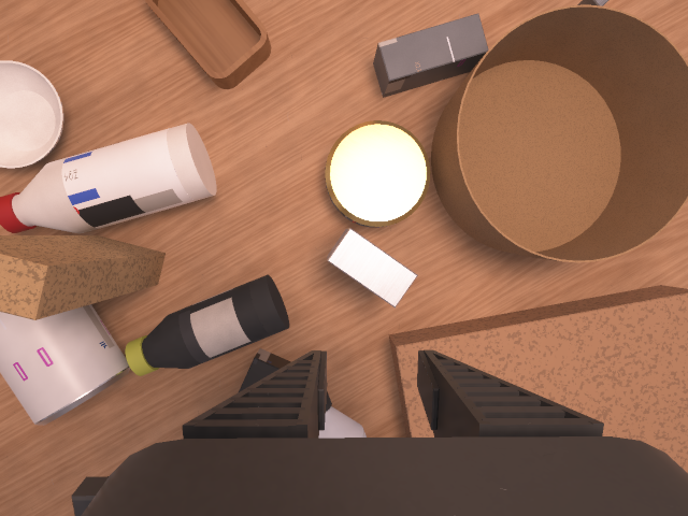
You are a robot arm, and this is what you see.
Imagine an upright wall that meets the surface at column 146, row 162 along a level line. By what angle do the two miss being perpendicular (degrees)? 4 deg
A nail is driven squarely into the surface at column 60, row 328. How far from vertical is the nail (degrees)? 48 deg
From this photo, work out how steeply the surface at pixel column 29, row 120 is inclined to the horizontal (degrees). 0 deg
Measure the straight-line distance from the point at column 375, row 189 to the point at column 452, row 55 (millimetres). 118 mm
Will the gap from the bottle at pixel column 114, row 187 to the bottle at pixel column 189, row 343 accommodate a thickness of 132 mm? Nope
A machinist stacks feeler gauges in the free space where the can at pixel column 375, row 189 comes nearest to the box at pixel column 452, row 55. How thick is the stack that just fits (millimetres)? 27 mm
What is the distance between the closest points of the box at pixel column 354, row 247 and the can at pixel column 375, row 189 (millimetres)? 8 mm
